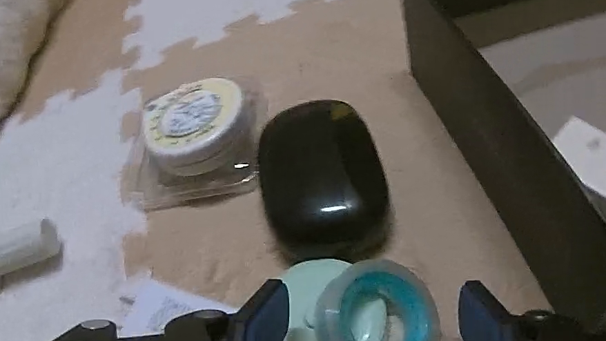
Q1. in the picture, is the mint round case @ (307, 324) down or up relative to the black open box @ (506, 152)?
A1. down

Q2. If the robot picked up the black oval case @ (322, 182), which horizontal direction would it need to carry it to reach the black open box @ (506, 152)?
A2. right

Q3. Up or down: where is the black open box @ (506, 152) in the image relative to the teal core @ (385, 316)?
A3. up

Q4. Someone wants to drag the black open box @ (506, 152) to the mint round case @ (307, 324). Do they drag it right or left in the picture?
A4. left

Q5. Across the image, toward the black open box @ (506, 152), which way does the teal core @ (385, 316) need to go? Left or right?
A5. right

Q6. For grasp planning: is the width of the black oval case @ (322, 182) less than 30 mm? Yes or no?
A6. no

